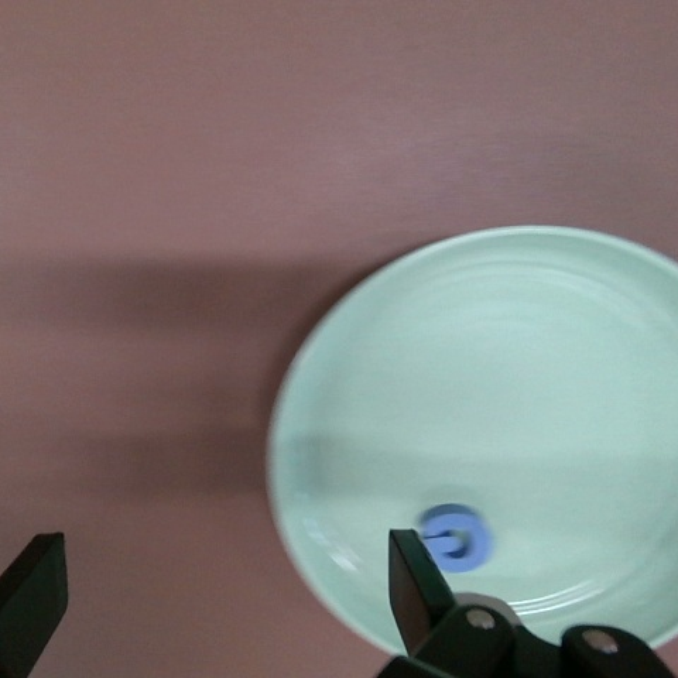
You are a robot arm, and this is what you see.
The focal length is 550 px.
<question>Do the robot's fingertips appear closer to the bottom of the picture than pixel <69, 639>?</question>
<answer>no</answer>
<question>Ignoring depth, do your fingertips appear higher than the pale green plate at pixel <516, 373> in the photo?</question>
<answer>no</answer>
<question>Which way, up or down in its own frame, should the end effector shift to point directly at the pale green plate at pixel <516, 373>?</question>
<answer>up</answer>
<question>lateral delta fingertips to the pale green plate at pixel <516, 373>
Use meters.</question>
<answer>right: 0.121 meters</answer>
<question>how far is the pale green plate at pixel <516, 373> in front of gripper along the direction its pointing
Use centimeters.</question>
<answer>around 7.5 centimeters</answer>
